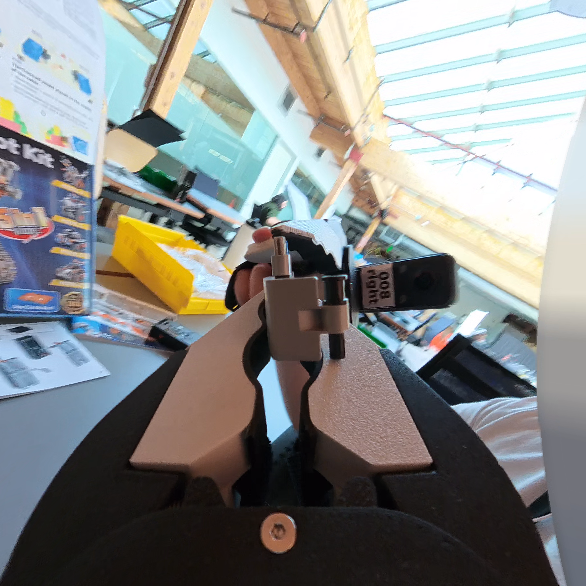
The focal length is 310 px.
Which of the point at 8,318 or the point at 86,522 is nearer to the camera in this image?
the point at 86,522

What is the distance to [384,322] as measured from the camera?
414.3 cm

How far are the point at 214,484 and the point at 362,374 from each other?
0.154 feet

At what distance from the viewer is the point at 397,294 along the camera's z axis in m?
0.269

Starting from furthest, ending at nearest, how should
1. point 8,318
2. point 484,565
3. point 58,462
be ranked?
1. point 8,318
2. point 58,462
3. point 484,565

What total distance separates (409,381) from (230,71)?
6007 millimetres

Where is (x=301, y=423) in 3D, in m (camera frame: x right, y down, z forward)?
(0.002, 0.033, 0.074)

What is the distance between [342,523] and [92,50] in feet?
2.439

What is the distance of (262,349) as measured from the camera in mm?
103

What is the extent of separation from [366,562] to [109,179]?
2156mm

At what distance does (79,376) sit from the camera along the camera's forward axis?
0.370 meters

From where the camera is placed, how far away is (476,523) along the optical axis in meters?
0.052

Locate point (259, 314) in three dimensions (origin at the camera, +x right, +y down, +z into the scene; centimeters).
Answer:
(-1.2, 0.9, 11.3)

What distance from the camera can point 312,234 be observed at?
0.544 ft

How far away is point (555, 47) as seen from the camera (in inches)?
193.25

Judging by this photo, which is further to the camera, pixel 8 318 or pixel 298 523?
pixel 8 318

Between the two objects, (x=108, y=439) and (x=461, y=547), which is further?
(x=108, y=439)

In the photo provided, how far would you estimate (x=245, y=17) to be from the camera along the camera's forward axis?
15.558ft

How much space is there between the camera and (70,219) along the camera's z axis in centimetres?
42.8

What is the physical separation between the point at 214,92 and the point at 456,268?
5.872 m

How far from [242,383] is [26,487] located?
293mm

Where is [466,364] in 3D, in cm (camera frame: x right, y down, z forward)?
(50.3, 21.5, 88.2)

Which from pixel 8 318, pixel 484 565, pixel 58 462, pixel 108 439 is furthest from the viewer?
pixel 8 318
